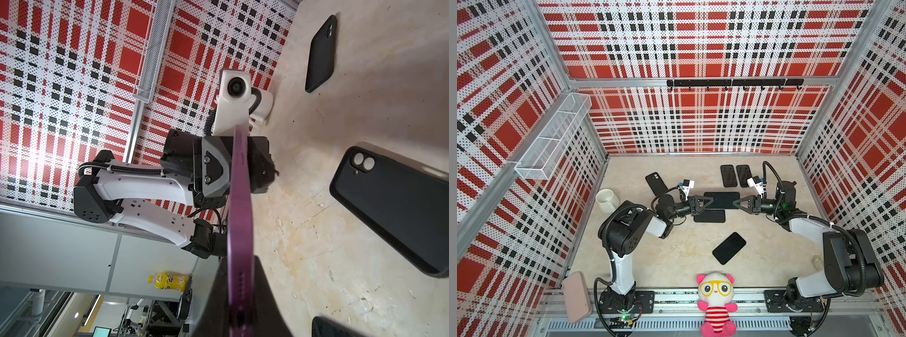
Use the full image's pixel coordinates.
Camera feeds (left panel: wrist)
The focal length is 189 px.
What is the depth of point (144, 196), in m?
0.364
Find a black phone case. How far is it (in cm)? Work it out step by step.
Pixel: (413, 210)
Endpoints: (393, 247), (427, 173)
Apparent size = sqrt((427 - 393)^2 + (247 - 173)^2) = 81 px
Actual size: about 7.6 cm
Depth = focal length * actual size / apparent size = 189 * 7.6 / 81 = 17.7 cm
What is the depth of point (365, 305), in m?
0.204
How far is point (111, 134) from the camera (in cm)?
71.5
